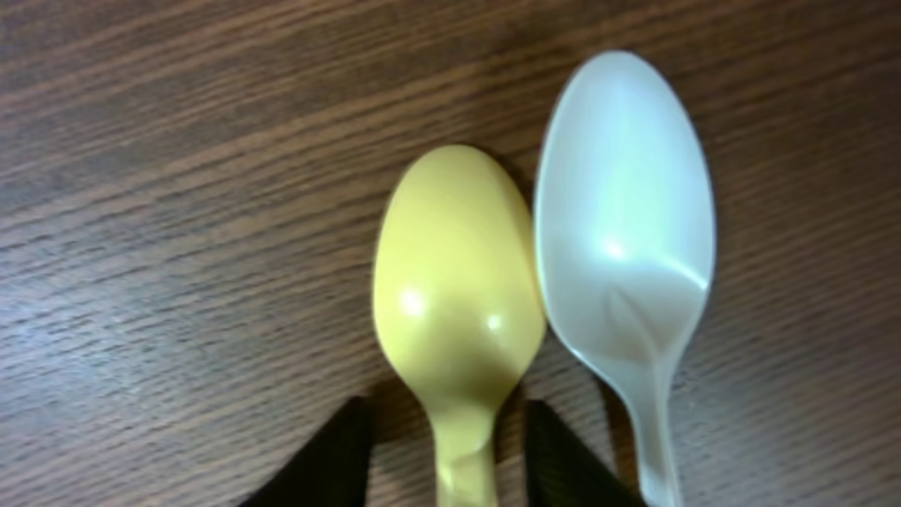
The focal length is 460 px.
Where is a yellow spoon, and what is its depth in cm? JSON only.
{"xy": [458, 310], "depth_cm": 9.0}
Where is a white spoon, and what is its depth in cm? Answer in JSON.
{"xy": [624, 199], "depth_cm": 9.0}
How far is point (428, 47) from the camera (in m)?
0.09
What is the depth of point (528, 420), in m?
0.09
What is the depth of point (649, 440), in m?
0.10
